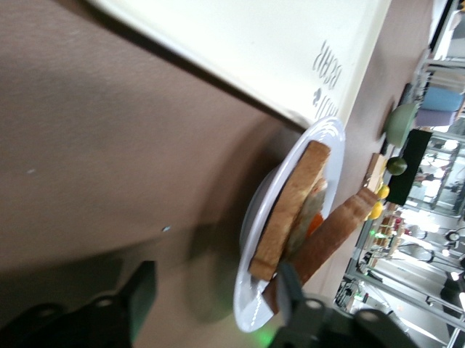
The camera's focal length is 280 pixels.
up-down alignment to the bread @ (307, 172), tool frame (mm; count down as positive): -61
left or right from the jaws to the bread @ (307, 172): right
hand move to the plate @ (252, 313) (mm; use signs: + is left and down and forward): [-26, +67, +81]
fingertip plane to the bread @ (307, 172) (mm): 61
